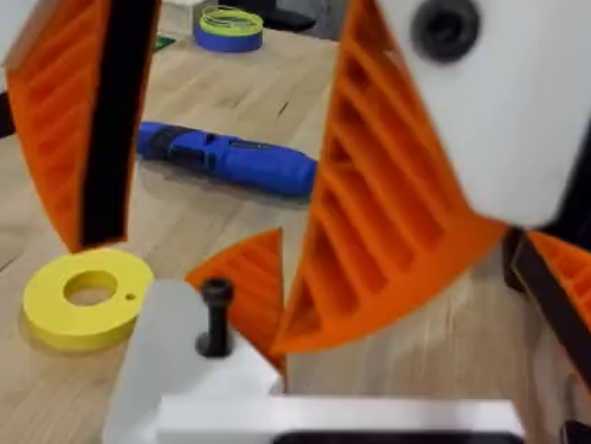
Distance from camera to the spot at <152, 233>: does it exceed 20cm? yes
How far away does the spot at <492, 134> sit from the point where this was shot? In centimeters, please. 7.6cm
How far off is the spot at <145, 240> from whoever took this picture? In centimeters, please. 43.4cm
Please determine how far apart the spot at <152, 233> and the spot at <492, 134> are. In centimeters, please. 39.7cm
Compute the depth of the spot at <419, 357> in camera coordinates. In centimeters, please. 36.4cm
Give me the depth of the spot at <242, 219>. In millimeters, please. 473mm
